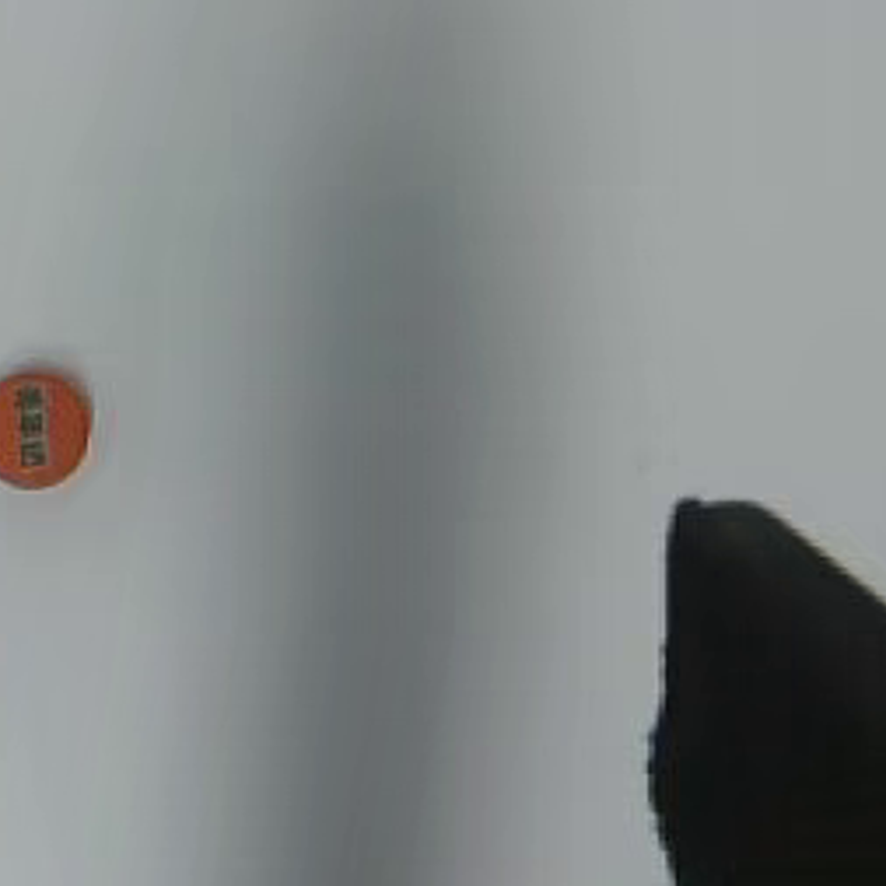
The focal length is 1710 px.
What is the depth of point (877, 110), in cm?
45.6
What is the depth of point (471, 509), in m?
0.435
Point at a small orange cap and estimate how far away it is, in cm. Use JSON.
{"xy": [33, 425], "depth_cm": 42.8}
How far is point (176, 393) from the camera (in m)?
0.435
